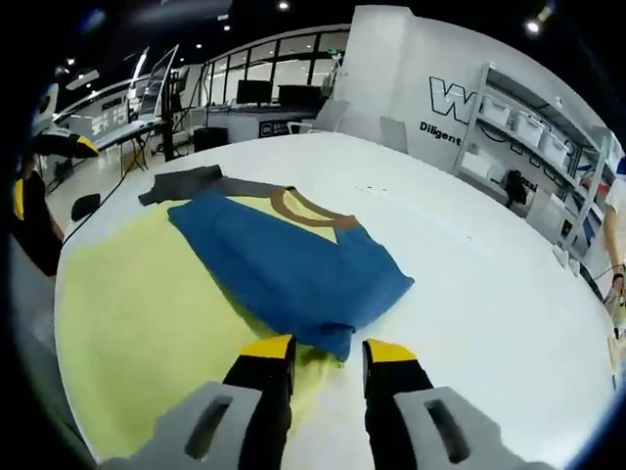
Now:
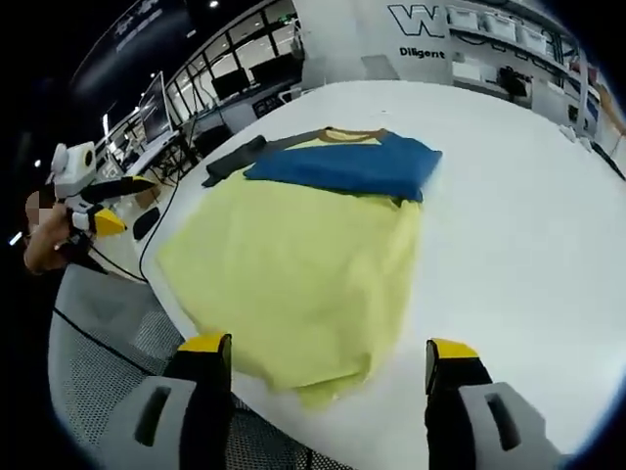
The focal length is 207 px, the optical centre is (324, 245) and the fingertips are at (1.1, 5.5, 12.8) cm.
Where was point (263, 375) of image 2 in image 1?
out of view
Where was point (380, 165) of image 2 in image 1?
[315, 281]
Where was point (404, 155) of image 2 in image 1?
[357, 272]
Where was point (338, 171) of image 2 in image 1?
[255, 266]
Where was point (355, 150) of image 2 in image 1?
[297, 238]
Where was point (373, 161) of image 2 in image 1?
[308, 269]
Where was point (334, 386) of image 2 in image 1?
out of view
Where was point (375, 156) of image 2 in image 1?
[316, 259]
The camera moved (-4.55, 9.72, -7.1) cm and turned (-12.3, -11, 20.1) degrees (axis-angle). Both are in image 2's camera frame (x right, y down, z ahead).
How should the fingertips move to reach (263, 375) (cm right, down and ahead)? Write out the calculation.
Same point in image 1: out of view, so can't triangulate
Depth by eye ≈ 13.9 cm
Right of the camera ≈ -5.0 cm
Down from the camera ≈ 10.6 cm
Offset = (right, down, depth) − fingertips = (-5.0, 10.6, 13.9) − (1.1, 5.5, 12.8) = (-6.1, 5.1, 1.1) cm
Would the fingertips close on that exact spot? no
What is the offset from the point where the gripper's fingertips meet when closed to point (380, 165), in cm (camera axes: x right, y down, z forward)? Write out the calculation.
Same point in image 1: (315, 281)
Lens distortion: too large to triangulate
Depth by eye ≈ 25.6 cm
Right of the camera ≈ 7.6 cm
Down from the camera ≈ -10.7 cm
Offset = (right, down, depth) − fingertips = (7.6, -10.7, 25.6) − (1.1, 5.5, 12.8) = (6.5, -16.2, 12.8) cm
Would the fingertips close on that exact spot? no
